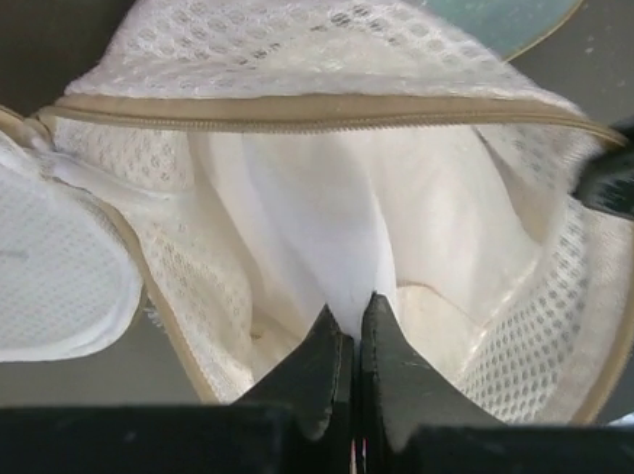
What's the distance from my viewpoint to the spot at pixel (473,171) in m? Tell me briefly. About 0.170 metres.
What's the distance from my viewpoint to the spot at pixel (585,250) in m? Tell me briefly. 0.148 metres from the camera.
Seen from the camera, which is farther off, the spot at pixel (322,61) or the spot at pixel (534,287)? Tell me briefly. The spot at pixel (534,287) is more distant.
